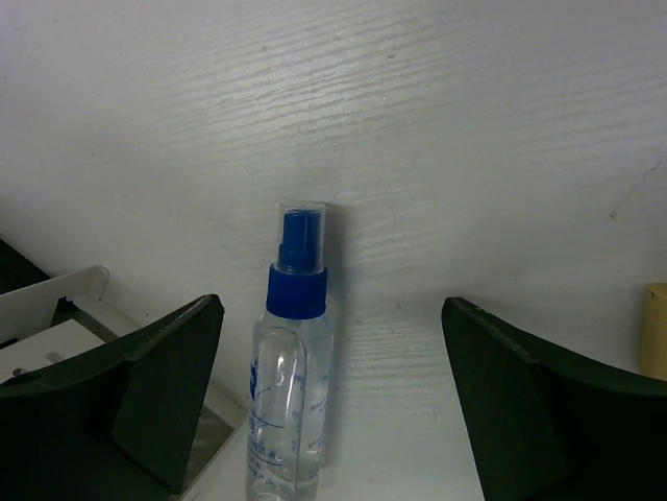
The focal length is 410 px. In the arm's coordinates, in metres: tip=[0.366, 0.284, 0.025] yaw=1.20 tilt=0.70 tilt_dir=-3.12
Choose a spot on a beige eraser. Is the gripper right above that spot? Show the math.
Beige eraser: at (653, 323)
Spot straight below the gripper: (345, 290)
Offset right in the image ≈ 0.103 m
Offset up in the image ≈ 0.001 m
Image right, in the arm's axes = (cos(yaw), sin(yaw)) = (cos(1.20), sin(1.20)) = (0.362, 0.932)
Image up, in the arm's axes = (-sin(yaw), cos(yaw)) = (-0.932, 0.362)
Move = offset right × image right + offset up × image up = 0.103 × (0.362, 0.932) + 0.001 × (-0.932, 0.362) = (0.036, 0.096) m
Target = tip + move = (0.366, 0.284) + (0.036, 0.096) = (0.402, 0.380) m
Distance to move = √(0.036² + 0.096²) = 0.103 m
Lined up (within 0.02 m)? 0.103 ≥ 0.02, so no
